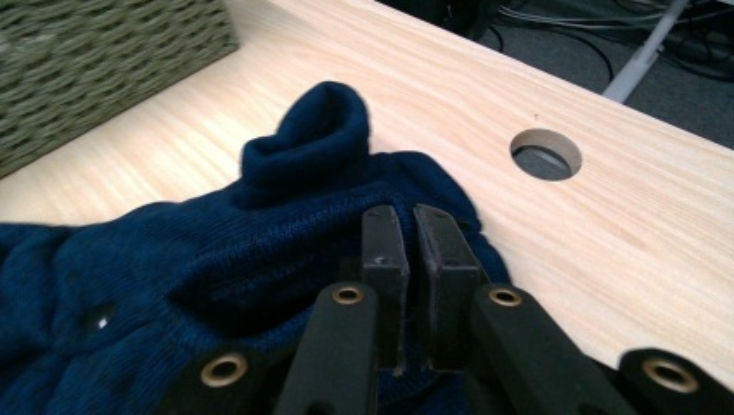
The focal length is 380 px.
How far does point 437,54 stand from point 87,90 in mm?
288

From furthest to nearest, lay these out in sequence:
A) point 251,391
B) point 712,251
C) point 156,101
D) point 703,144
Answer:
point 156,101 → point 703,144 → point 712,251 → point 251,391

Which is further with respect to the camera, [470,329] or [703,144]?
[703,144]

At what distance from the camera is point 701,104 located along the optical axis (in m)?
1.258

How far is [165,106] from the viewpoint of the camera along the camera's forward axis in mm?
319

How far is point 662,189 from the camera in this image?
24.8cm

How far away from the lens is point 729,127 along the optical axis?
119.9 centimetres

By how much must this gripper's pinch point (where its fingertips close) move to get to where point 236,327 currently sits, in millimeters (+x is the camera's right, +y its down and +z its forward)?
(-61, 42, 38)

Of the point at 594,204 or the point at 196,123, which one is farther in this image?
the point at 196,123

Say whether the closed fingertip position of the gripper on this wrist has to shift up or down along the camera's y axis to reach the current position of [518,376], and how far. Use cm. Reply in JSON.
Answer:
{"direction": "down", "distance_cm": 1.7}

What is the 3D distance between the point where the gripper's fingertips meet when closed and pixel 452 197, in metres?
0.091

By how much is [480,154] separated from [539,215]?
0.060m

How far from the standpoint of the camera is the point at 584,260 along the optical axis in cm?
22.3

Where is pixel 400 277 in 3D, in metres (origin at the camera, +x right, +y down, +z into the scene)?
(0.007, 0.014, 0.076)

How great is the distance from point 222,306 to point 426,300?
0.094 m

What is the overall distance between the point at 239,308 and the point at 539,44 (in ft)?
5.442

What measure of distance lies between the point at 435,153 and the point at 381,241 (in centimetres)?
20.0

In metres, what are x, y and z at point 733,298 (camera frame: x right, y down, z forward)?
(0.202, 0.050, 0.206)

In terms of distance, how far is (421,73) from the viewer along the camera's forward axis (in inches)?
12.84

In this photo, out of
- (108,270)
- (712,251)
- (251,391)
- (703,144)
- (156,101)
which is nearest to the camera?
(251,391)

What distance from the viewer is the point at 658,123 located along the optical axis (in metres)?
0.282

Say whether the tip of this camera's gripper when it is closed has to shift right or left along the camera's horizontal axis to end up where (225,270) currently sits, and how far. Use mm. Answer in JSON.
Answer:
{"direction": "left", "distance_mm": 58}

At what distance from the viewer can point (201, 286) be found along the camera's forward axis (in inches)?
5.21

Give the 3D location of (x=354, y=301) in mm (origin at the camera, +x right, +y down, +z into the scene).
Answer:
(-2, 17, 68)

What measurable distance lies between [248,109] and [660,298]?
31.0 centimetres

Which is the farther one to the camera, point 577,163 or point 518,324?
point 577,163

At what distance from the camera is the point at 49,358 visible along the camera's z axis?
0.188 meters
